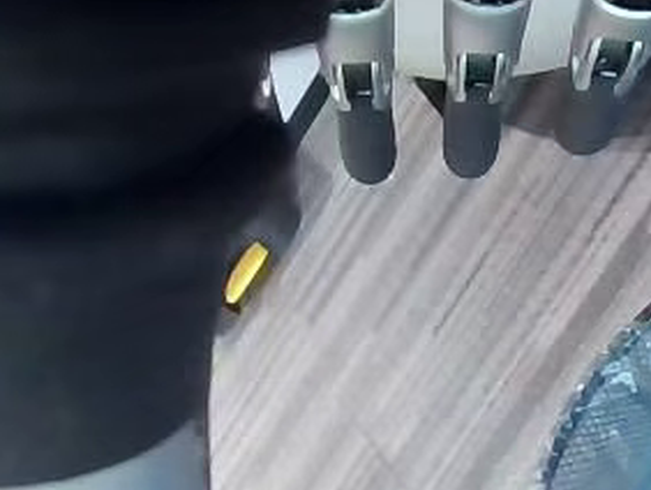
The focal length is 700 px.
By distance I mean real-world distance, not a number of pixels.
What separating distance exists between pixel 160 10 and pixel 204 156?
1.1 cm

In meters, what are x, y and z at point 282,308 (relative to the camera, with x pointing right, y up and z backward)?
(-0.077, -0.120, -1.307)

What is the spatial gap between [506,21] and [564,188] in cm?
71.0

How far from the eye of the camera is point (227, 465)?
111.7cm

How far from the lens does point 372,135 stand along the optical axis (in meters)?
0.190

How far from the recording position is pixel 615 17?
117 mm

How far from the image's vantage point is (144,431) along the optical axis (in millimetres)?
64

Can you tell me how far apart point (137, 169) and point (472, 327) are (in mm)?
780

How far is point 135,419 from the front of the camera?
6.3 centimetres

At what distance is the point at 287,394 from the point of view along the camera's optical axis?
1093 mm

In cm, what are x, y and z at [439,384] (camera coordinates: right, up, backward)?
(13.4, -16.2, -78.6)

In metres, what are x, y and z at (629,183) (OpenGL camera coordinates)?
(0.322, 0.065, -0.720)

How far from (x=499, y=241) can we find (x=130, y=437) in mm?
819

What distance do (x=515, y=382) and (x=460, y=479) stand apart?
0.378ft

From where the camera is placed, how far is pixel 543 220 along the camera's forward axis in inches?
31.51

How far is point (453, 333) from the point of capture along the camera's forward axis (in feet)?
2.692

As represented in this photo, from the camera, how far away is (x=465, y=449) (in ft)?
2.272
